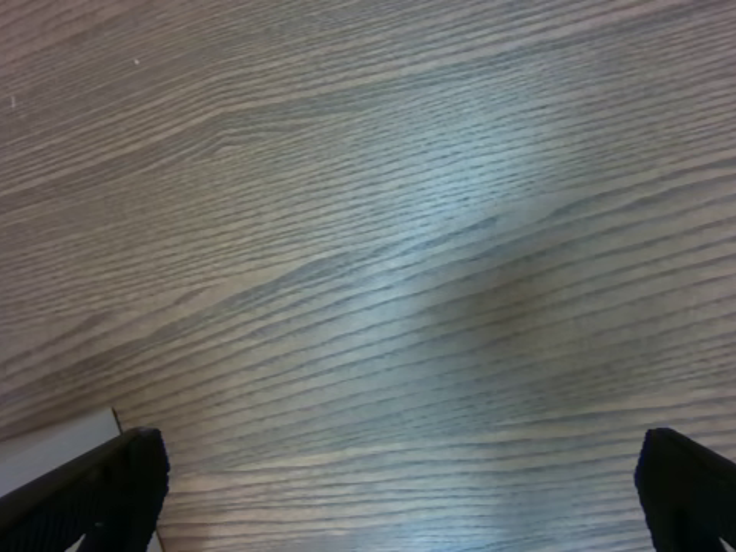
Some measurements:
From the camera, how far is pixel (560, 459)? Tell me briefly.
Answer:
About 11.2 inches from the camera.
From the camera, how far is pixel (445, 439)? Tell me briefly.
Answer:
About 11.7 inches from the camera.
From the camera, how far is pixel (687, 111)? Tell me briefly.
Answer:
About 9.9 inches from the camera.
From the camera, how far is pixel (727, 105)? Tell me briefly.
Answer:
About 9.7 inches from the camera.
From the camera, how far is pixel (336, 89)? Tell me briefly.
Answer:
About 11.5 inches from the camera.
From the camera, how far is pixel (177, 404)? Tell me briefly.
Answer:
About 13.2 inches from the camera.
